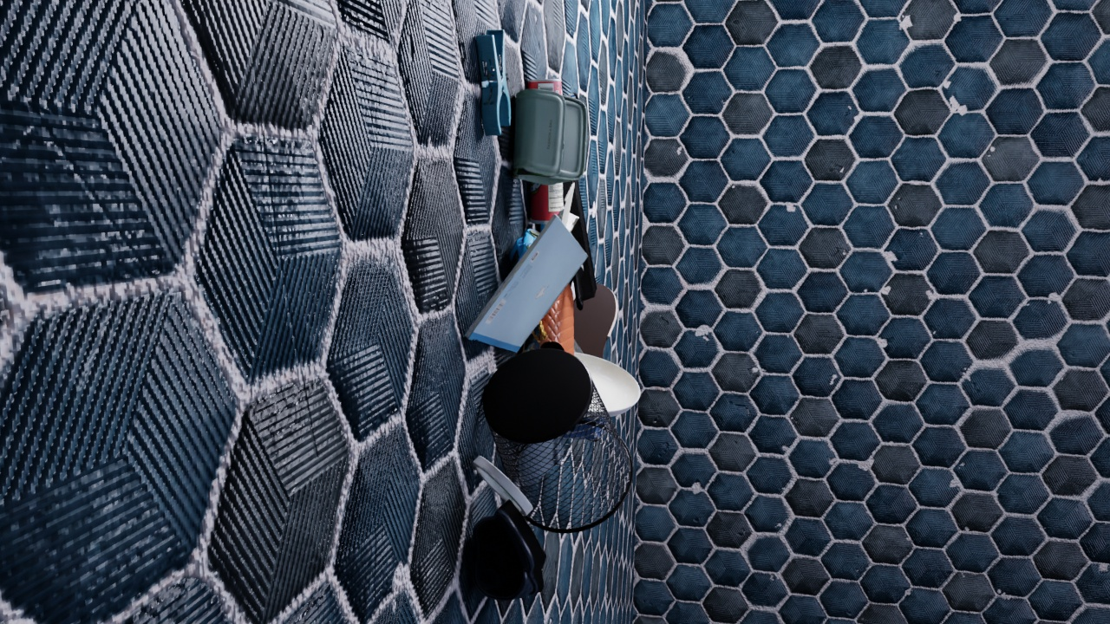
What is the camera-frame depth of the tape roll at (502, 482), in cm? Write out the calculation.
Opposite edges: (475, 458), (530, 513)
Actual size across the line of sight ≈ 9.5 cm
Size in the image = √((530 - 475)² + (513 - 458)²) = 78 px
Focal length ≈ 800 px
Depth = focal length · actual size / size in the image = 800 · 9.5 / 78 = 97.4 cm
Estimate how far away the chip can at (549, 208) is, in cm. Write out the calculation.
Opposite edges: (543, 79), (543, 219)
Actual size across the line of sight ≈ 21.6 cm
Size in the image = 219 - 79 = 140 px
Depth = focal length · actual size / size in the image = 800 · 21.6 / 140 = 123.4 cm
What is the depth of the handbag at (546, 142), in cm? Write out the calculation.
Opposite edges: (549, 90), (549, 184)
Actual size across the line of sight ≈ 13.4 cm
Size in the image = 184 - 90 = 94 px
Depth = focal length · actual size / size in the image = 800 · 13.4 / 94 = 114.0 cm
